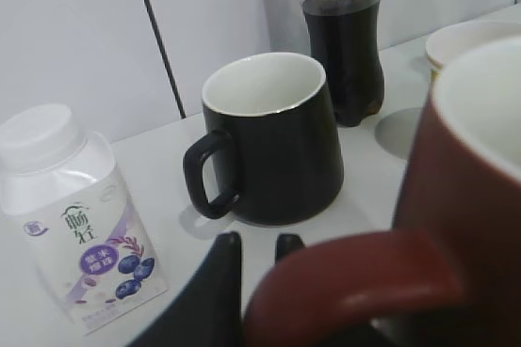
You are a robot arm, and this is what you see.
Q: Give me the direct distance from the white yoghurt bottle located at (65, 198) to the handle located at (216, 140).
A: About 0.089 metres apart.
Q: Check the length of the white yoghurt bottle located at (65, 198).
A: I'd put the white yoghurt bottle located at (65, 198) at 0.125 metres.
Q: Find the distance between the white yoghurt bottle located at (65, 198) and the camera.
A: Somewhere near 0.221 metres.
